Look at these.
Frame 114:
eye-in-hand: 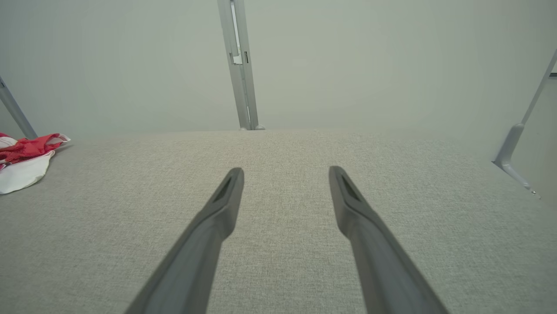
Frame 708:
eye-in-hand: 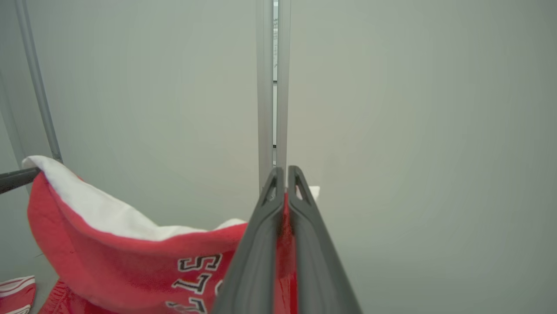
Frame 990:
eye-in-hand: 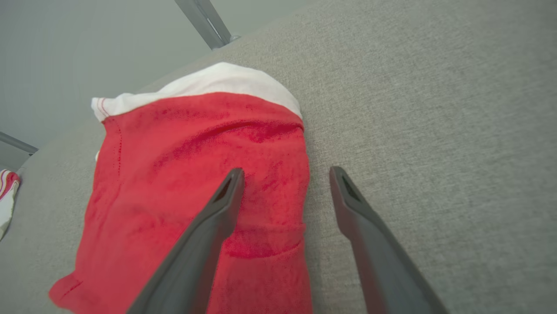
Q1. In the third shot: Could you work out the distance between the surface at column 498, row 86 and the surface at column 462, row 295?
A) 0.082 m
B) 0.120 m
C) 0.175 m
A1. B

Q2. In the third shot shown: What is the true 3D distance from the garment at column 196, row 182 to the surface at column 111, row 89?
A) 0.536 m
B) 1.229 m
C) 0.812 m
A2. C

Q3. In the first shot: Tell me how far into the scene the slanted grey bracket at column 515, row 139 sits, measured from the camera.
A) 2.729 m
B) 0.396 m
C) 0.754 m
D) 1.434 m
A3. C

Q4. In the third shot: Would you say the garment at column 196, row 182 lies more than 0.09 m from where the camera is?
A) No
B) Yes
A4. B

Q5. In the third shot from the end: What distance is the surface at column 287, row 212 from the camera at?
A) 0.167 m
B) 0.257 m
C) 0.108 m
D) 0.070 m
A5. B

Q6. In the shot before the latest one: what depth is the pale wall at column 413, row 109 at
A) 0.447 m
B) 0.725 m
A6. A

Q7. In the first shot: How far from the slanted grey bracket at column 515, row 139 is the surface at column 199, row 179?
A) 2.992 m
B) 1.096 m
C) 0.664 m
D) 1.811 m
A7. B

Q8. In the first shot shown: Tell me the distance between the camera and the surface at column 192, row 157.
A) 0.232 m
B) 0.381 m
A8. B

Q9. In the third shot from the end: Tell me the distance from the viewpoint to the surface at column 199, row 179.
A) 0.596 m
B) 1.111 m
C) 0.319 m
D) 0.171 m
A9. C

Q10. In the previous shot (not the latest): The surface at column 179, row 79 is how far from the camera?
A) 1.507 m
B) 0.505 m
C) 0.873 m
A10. B

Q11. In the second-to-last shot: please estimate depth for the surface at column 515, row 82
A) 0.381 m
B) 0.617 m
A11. A

